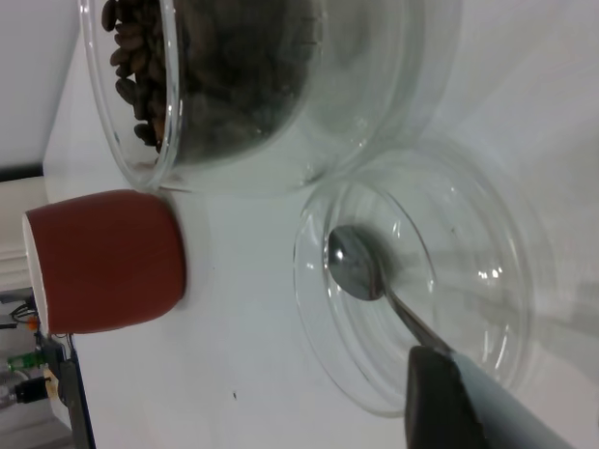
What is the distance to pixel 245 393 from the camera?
33.4 centimetres

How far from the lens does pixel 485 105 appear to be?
0.511 ft

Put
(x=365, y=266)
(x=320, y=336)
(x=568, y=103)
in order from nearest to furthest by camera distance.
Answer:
1. (x=568, y=103)
2. (x=365, y=266)
3. (x=320, y=336)

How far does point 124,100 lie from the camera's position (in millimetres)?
192

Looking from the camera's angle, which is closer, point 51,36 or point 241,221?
point 241,221

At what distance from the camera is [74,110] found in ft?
2.114

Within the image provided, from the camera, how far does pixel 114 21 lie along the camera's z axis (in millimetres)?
187

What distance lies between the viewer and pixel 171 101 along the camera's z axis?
0.439 ft

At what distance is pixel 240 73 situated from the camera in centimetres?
14.3

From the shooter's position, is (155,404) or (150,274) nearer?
(150,274)

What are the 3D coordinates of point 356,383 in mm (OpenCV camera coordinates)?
(22, 63, 231)

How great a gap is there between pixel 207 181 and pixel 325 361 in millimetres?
135

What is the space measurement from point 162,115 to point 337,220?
0.082 metres

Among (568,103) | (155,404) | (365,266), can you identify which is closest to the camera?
(568,103)

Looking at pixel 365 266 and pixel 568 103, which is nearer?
pixel 568 103

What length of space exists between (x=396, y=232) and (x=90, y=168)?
497 mm

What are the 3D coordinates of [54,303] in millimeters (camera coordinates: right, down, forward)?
(-144, 47, 348)

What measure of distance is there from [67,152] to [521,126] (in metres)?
0.679

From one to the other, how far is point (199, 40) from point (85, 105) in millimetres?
500

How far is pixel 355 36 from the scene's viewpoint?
182mm

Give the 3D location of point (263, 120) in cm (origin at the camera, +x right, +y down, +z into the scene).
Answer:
(-1.0, -2.8, 15.6)

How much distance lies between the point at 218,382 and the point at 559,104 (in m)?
0.288

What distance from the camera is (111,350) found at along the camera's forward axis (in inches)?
26.50
